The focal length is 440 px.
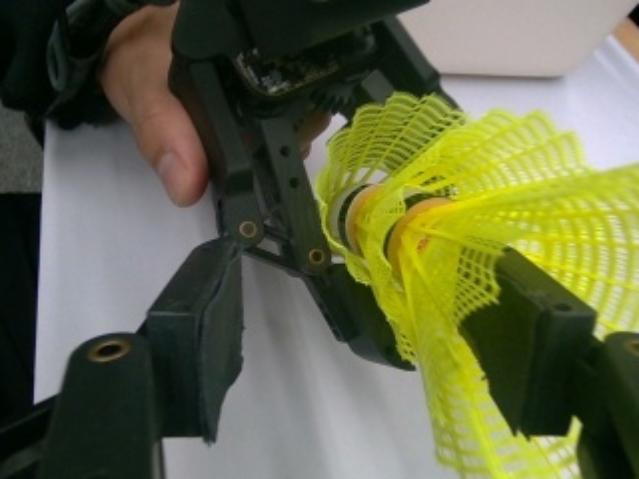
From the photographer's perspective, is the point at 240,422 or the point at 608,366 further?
the point at 240,422

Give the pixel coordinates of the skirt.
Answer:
[532, 218]

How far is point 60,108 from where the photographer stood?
214 mm

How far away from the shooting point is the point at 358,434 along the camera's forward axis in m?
0.184

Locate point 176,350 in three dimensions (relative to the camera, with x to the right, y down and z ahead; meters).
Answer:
(-0.023, 0.018, 0.069)

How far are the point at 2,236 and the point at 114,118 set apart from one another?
0.455 ft

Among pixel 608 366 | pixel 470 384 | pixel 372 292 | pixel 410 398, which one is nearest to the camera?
pixel 608 366

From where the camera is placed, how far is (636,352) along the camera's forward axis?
6.4 cm

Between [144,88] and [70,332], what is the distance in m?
0.105

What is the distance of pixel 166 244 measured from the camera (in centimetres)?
20.8

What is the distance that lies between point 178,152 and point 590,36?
32.9 cm

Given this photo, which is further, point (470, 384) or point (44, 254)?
point (44, 254)

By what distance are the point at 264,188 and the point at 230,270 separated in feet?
0.187

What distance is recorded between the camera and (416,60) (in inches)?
6.08

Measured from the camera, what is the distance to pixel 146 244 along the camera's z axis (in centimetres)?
20.6

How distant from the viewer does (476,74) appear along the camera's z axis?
13.43 inches

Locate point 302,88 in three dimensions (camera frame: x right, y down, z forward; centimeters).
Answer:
(-0.5, -4.8, 13.8)

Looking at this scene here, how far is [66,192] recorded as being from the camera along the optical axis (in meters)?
0.210
